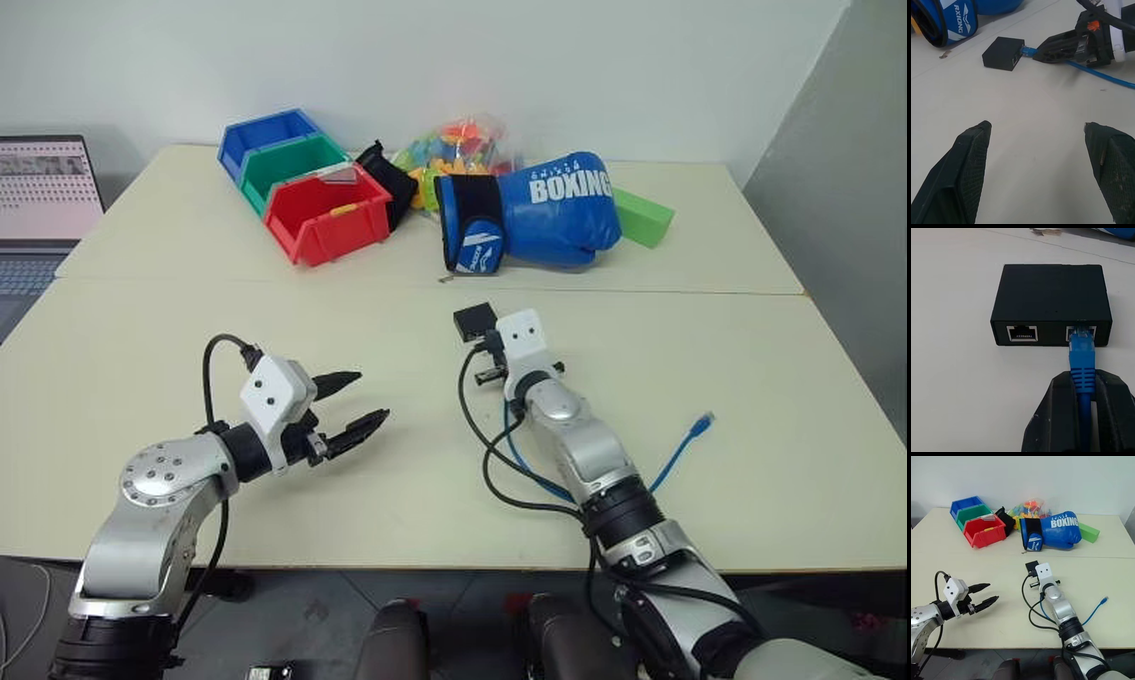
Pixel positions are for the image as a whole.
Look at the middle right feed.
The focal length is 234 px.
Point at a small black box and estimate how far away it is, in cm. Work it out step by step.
Location: (1050, 298)
Edges: (994, 305), (1109, 305)
Apparent size = 1109 - 994 = 115 px
Physical size ≈ 5.4 cm
Depth = focal length · physical size / apparent size = 234 · 5.4 / 115 = 11.0 cm
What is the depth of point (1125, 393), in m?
0.074
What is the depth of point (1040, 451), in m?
0.059
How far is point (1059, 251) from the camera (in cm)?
18.6
